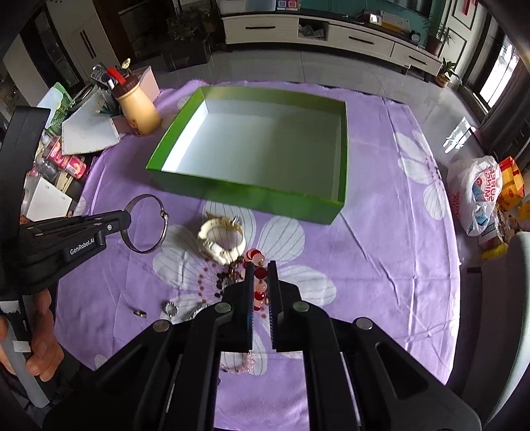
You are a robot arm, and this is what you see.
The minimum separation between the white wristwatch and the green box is 18 mm.
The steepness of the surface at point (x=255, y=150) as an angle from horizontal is 1 deg.
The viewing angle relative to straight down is 22 deg.
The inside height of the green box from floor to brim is 69 mm.
